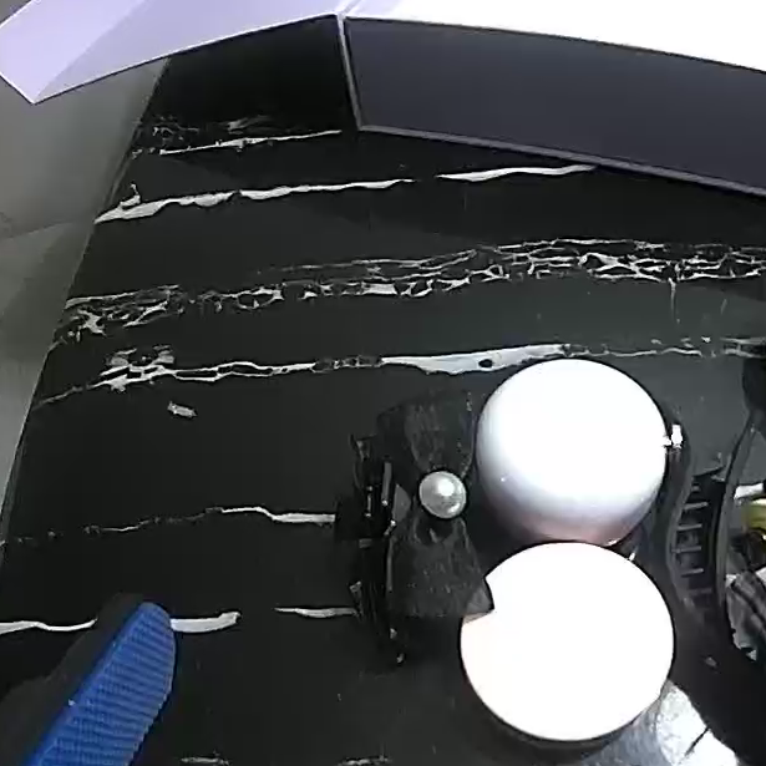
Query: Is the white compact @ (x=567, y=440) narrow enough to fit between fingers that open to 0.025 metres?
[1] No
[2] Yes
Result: [1]
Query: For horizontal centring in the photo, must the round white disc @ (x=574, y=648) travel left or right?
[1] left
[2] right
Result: [1]
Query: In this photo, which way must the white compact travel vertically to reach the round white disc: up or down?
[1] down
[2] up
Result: [1]
